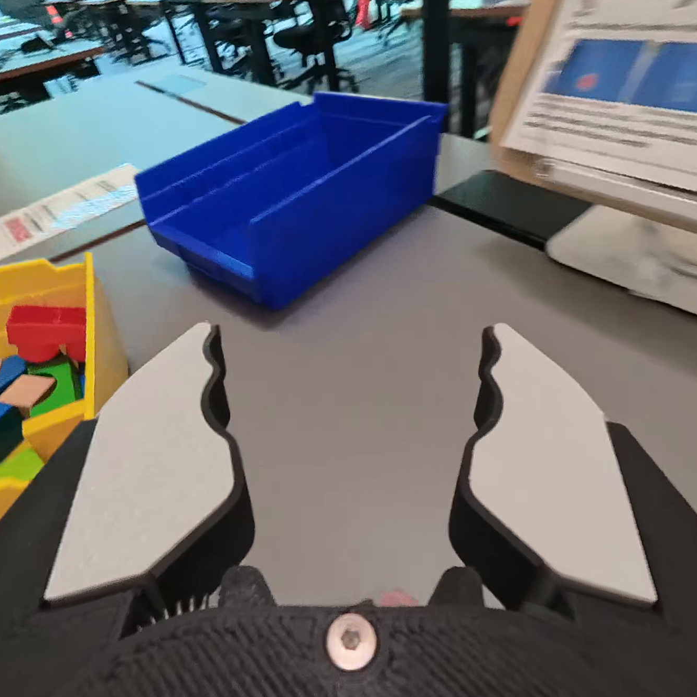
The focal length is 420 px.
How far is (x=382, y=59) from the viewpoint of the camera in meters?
4.161

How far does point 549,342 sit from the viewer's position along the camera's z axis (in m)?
0.335

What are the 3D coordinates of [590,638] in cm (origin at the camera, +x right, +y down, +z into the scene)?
(3.1, 3.7, 5.3)

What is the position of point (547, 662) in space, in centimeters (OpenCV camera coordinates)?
(2.3, 3.6, 4.8)

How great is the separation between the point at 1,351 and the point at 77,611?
0.387 metres

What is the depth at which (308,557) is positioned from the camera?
250mm

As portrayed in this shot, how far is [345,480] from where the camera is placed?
28.0cm

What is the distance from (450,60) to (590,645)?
0.866m

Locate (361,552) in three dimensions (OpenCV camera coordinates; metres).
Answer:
(0.008, 0.119, 0.246)

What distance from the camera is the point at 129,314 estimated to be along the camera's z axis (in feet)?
1.484

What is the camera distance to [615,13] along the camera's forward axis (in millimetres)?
283

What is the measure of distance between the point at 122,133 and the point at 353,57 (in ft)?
13.991

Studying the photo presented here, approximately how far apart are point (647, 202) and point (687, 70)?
81 mm

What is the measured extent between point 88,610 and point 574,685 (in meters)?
0.061

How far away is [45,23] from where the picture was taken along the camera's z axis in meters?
4.750

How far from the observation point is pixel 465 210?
50.3cm

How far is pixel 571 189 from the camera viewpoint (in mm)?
315
